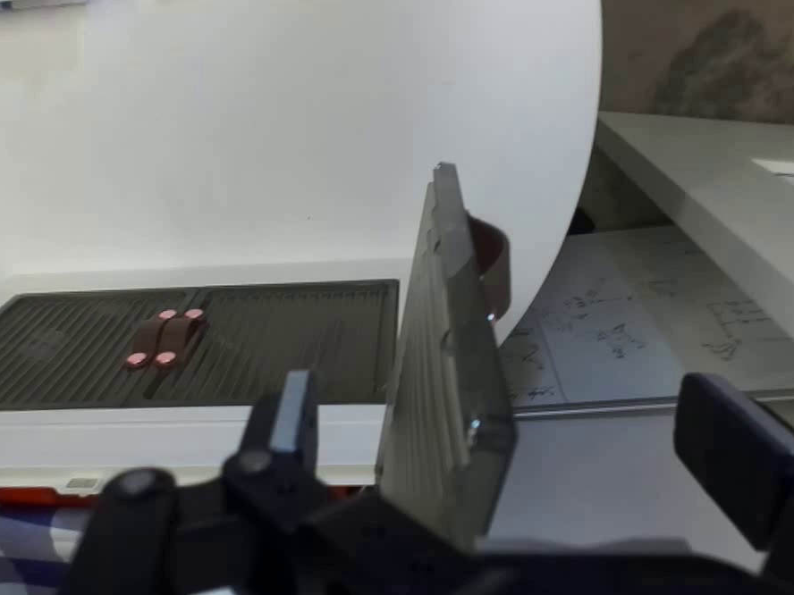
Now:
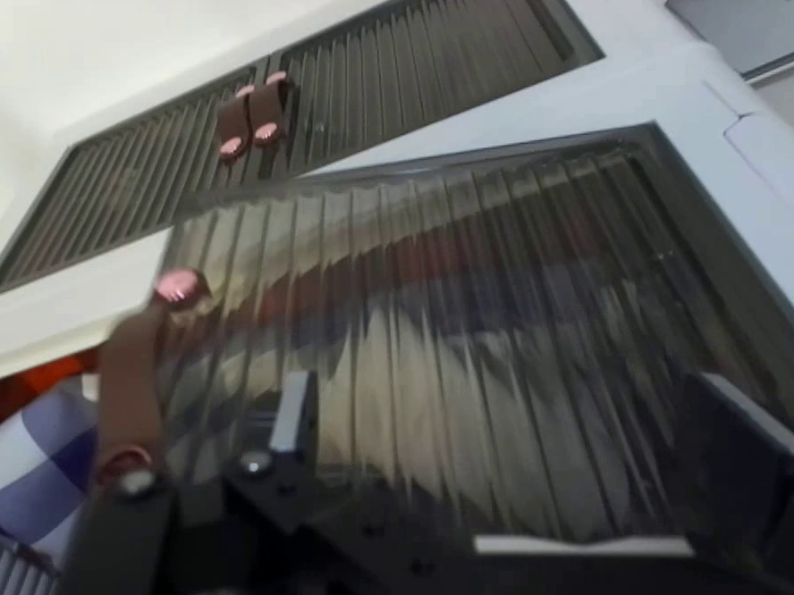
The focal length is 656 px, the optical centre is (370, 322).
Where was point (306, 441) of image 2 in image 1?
on the gripper
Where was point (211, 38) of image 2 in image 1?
[164, 254]
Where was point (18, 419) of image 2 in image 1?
out of view
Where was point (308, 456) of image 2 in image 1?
on the gripper
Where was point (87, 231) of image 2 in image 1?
[0, 382]
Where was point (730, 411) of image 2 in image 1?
on the gripper
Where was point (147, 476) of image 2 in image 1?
on the gripper
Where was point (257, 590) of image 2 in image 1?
on the gripper
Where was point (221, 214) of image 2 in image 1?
[106, 414]
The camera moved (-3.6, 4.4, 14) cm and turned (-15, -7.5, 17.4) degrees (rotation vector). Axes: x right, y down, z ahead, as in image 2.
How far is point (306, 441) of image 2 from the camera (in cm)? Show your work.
Same point in image 1: it moves with the camera, so can't triangulate
Depth by eye ~ 12.9 cm
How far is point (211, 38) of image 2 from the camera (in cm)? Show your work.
Same point in image 1: (164, 254)
Lens distortion: small
With the camera's turn undone = (164, 254) rotated by (15, 7.5, -17.4) degrees = (209, 134)
Disparity in y = 134 - 38 = 96 px
Pixels from centre = 134 - 322 = -188 px
Depth = (focal length * move down - pixels from centre * move ahead) / disparity = (656 * 4.4 - (-188) * 14) / 96 = (2886.4 - (-2632)) / 96 = 5518.4 / 96 = 57.5 cm
